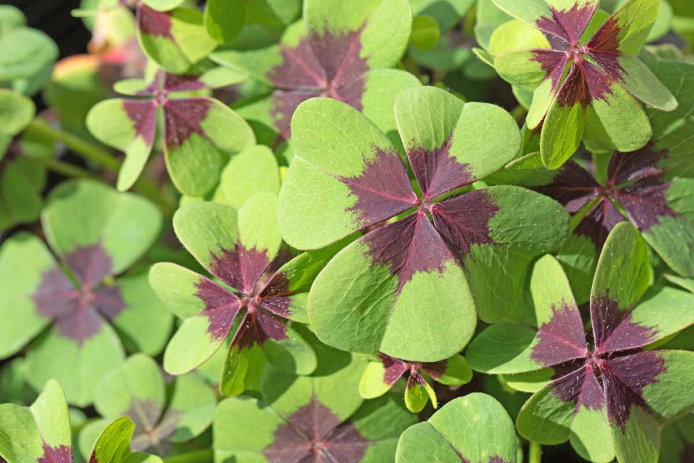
**Give me the range from the camera to the slender leaf stem at [92, 156]. Roughly is fine. Tell me briefly.**
In camera coordinates, the slender leaf stem at [92, 156] has a depth of 34 centimetres.

**How much is the width of the purple-green two-tone leaf at [346, 180]? Roughly is fine. Tell me briefly.**
To grasp the purple-green two-tone leaf at [346, 180], the gripper must open about 3 centimetres.

**How far is the purple-green two-tone leaf at [346, 180] from me, looking through this camera? Roughly is fine. Tell me briefly.**
Along the camera's viewing axis, the purple-green two-tone leaf at [346, 180] is 22 centimetres out.

